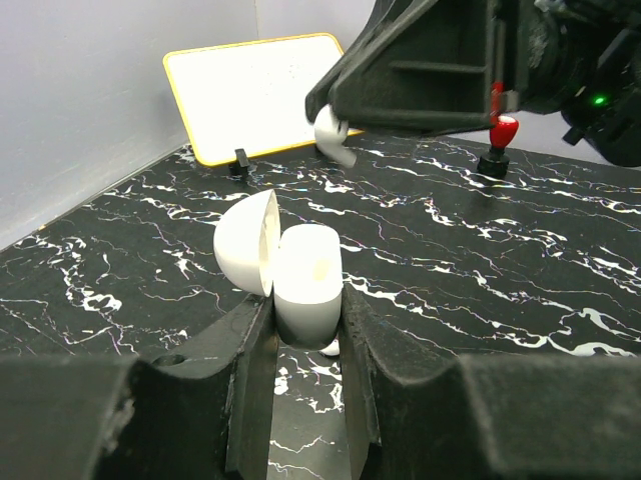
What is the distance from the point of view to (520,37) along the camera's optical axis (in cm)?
18.4

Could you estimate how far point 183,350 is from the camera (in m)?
0.084

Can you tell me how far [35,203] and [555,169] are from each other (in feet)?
2.369

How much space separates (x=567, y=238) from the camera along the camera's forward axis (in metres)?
0.442

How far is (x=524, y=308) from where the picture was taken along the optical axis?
36.3 cm

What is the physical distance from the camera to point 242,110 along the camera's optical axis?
595 mm

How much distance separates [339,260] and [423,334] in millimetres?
248

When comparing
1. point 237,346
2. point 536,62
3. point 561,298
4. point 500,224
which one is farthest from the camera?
point 500,224

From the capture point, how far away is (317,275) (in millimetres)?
118

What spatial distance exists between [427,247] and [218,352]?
1.263 ft

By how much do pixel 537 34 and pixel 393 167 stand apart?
1.246ft

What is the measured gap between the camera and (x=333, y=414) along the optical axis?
290 mm

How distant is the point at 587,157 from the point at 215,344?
69.3 centimetres

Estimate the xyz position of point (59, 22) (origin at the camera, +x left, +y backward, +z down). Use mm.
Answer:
(317, -484, -275)

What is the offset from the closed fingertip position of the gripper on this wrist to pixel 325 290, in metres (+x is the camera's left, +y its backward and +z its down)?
(-0.005, 0.037, -0.005)

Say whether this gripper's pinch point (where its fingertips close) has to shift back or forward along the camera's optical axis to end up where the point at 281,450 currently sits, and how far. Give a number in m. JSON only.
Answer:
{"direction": "forward", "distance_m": 0.122}

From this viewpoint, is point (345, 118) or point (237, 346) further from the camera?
point (345, 118)

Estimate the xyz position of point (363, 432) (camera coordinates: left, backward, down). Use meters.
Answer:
(-0.009, -0.070, 0.034)

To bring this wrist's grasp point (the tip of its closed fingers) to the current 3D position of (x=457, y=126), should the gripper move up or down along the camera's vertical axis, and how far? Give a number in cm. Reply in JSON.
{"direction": "up", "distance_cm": 7.4}

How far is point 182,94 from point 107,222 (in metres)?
0.221

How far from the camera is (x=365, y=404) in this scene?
0.068 meters

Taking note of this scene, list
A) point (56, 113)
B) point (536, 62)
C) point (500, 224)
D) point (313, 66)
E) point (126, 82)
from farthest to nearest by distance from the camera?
point (313, 66)
point (126, 82)
point (56, 113)
point (500, 224)
point (536, 62)

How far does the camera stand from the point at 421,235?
17.88 inches

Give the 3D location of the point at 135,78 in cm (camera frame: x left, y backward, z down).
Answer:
(27.1, -59.4, -25.1)

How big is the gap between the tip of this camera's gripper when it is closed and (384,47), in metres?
0.107

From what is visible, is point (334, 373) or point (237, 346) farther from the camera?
point (334, 373)

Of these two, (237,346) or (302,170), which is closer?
(237,346)
